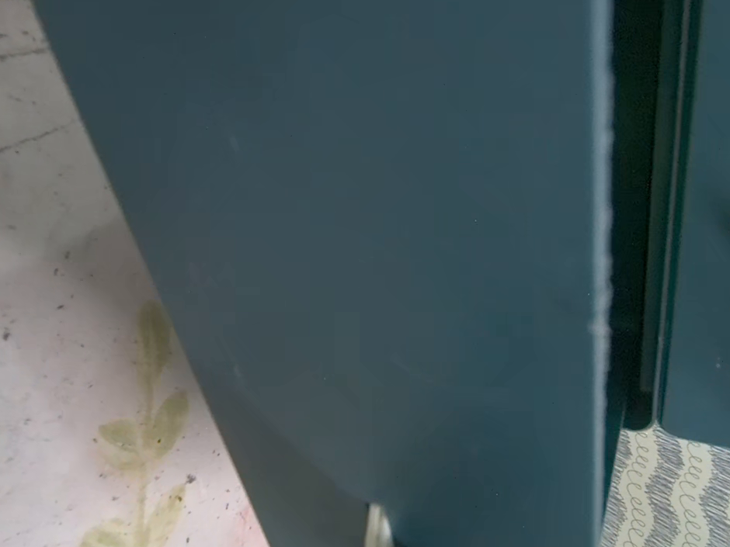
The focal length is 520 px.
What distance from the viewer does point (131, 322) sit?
0.171 metres

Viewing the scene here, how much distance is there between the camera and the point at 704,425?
20.6 centimetres

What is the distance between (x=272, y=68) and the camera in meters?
0.062

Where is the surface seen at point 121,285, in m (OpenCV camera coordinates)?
(-0.077, 0.004, 0.168)

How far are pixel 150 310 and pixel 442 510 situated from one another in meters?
0.130

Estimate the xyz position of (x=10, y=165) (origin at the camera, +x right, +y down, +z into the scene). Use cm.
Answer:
(-9.2, -2.6, 13.9)

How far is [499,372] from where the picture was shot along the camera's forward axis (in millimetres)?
64

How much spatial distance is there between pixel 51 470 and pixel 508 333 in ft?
0.481

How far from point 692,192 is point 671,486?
57.5 cm

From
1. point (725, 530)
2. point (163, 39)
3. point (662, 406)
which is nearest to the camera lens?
point (163, 39)

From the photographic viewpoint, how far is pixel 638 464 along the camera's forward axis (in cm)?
62.3

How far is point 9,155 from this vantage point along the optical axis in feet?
0.455

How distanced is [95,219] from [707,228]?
0.621 feet

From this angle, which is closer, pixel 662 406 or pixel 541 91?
pixel 541 91

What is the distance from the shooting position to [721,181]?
15.4 cm

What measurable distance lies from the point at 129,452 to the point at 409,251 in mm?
149

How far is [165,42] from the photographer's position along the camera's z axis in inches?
2.69

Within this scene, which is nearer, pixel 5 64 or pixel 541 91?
pixel 541 91

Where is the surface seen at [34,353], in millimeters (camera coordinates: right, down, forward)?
(-91, 21, 145)

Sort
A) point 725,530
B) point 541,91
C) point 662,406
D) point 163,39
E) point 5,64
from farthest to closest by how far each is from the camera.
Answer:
point 725,530, point 662,406, point 5,64, point 163,39, point 541,91

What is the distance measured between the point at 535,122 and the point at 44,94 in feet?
0.477

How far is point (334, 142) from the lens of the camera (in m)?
0.062
